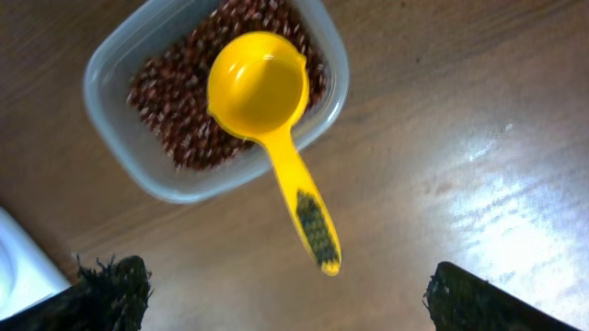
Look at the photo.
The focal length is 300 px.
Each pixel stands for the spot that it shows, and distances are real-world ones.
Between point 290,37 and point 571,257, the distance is 0.311 meters.
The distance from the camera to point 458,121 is 0.243 meters.
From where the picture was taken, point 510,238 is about 0.267 meters away.
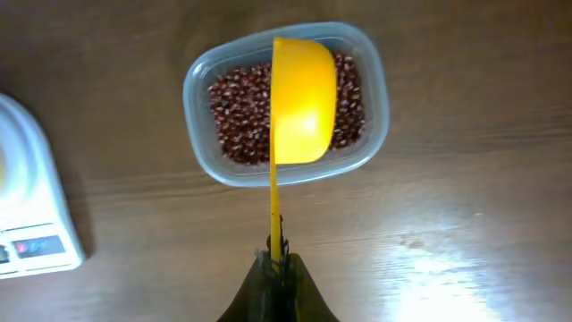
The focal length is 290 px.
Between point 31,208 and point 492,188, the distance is 0.499 meters.
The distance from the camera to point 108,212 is 0.342 meters.
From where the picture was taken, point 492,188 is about 0.293 meters away.
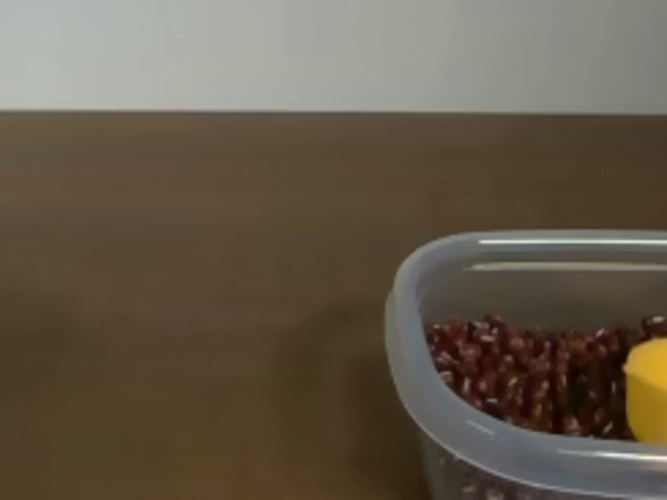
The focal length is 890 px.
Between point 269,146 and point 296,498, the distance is 0.295 meters.
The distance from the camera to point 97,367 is 0.377 meters.
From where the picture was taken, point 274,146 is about 0.574 meters away.
